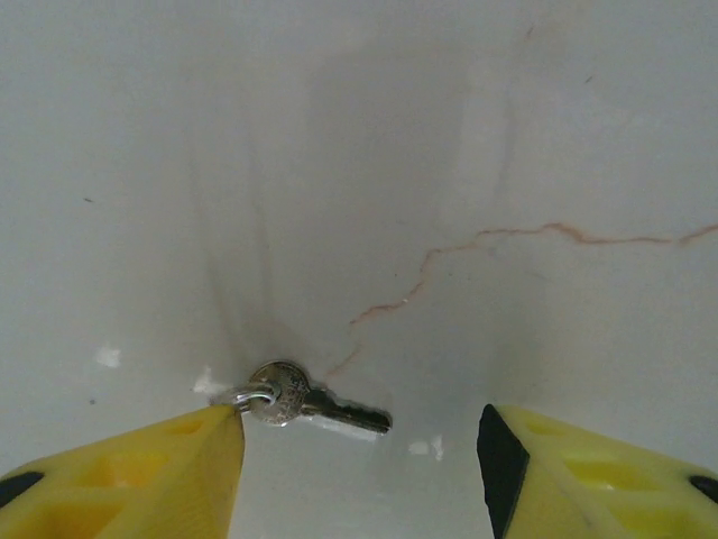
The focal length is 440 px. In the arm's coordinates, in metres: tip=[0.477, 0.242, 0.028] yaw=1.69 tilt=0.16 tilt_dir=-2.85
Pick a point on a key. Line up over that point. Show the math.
Key: pixel (303, 402)
Where the gripper would land: (363, 404)
Gap right in the image ≈ -0.014 m
Gap up in the image ≈ 0.001 m
Image right, in the arm's axes = (cos(yaw), sin(yaw)) = (cos(1.69), sin(1.69)) = (-0.119, 0.993)
Image up, in the arm's axes = (-sin(yaw), cos(yaw)) = (-0.993, -0.119)
Move = gap right × image right + gap up × image up = -0.014 × (-0.119, 0.993) + 0.001 × (-0.993, -0.119) = (0.001, -0.014) m
New position = tip + move = (0.477, 0.242) + (0.001, -0.014) = (0.478, 0.228) m
Distance to move = √(0.001² + (-0.014)²) = 0.014 m
Lined up before the move (within 0.02 m)? 0.014 < 0.02, so yes
